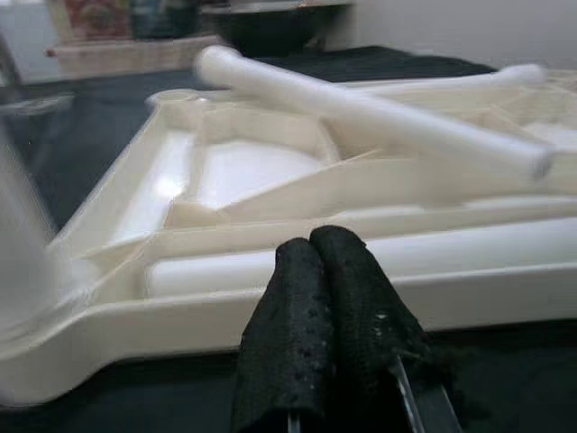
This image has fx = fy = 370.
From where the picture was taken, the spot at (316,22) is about 34.5 inches away.
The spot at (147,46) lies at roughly 37.6 inches from the camera.
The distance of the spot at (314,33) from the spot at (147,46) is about 17.3 inches.
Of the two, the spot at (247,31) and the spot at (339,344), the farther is the spot at (247,31).
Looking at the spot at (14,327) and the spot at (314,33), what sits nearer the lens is the spot at (14,327).
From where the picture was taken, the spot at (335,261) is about 3.0 inches away.
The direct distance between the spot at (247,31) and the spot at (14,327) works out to 34.9 inches.
